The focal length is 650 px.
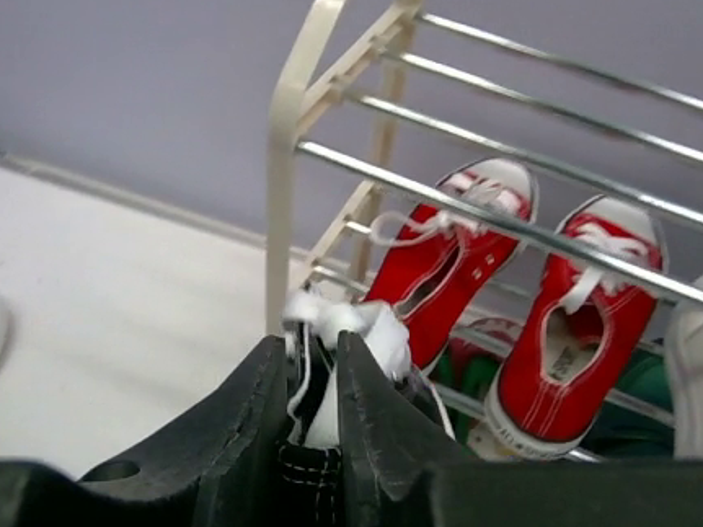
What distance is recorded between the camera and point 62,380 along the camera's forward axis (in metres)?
0.62

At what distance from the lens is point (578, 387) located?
37.1 centimetres

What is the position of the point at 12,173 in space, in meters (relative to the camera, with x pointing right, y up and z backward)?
(-0.427, 0.113, -0.795)

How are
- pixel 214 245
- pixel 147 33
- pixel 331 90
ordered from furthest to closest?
pixel 214 245 > pixel 147 33 > pixel 331 90

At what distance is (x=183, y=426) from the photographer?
0.09 m

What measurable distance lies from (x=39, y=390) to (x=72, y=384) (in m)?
0.03

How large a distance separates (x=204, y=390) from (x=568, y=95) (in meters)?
0.42

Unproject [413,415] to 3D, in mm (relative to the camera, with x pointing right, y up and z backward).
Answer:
(9, -22, -94)

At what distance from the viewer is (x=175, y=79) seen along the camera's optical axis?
0.66m

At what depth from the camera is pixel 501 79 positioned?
527mm

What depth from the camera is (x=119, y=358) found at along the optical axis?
0.64 meters

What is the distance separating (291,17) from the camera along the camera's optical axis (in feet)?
1.85

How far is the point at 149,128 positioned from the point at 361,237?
1.073 feet

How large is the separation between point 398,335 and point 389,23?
0.31 metres

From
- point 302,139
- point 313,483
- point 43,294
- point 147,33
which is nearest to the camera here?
point 313,483

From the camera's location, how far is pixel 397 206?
58.5 cm

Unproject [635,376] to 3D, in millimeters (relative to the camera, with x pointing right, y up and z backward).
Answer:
(229, -91, -523)

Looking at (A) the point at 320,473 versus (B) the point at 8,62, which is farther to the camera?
(B) the point at 8,62

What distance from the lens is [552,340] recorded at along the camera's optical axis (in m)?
0.39

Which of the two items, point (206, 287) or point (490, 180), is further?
point (206, 287)

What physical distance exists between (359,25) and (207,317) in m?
0.33

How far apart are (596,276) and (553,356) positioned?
5.3cm

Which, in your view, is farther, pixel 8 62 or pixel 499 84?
pixel 8 62
